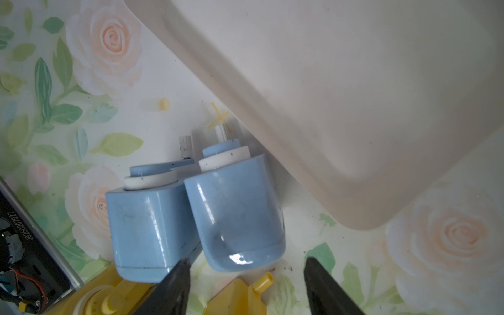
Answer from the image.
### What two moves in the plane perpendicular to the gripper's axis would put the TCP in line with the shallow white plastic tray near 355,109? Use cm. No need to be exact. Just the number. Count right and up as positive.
+9, +6

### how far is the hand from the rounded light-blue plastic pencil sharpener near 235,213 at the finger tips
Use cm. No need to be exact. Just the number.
3

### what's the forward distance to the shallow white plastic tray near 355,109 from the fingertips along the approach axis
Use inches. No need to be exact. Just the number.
4

